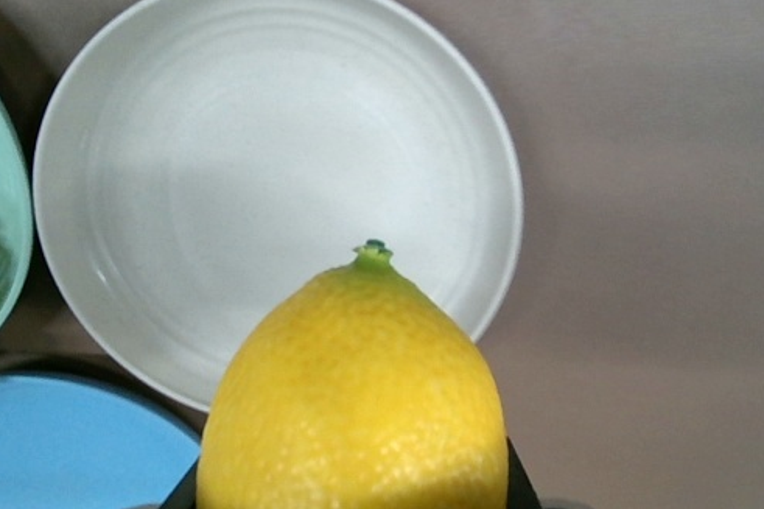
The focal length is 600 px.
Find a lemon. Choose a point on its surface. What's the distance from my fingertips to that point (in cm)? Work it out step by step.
Where the fingertips would meet: at (361, 458), depth ≈ 16.4 cm
Lemon: at (353, 470), depth ≈ 10.3 cm
Forward = object depth - fingertip depth = 10.3 - 16.4 = -6.1 cm
Right of the fingertips ≈ 0.3 cm
Down from the fingertips ≈ -2.0 cm
Total distance = sqrt(forward^2 + right^2 + down^2) = sqrt((-6.1)^2 + 0.3^2 + (-2.0)^2) = 6.4 cm
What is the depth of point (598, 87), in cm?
27.3
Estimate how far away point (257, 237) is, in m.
0.29
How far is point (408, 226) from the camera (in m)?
0.29
